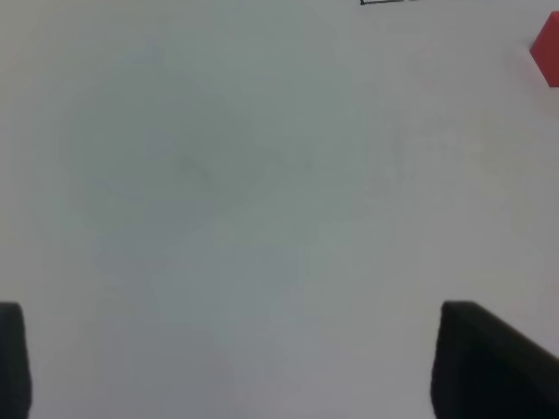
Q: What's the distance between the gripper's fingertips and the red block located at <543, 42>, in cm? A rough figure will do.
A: 43cm
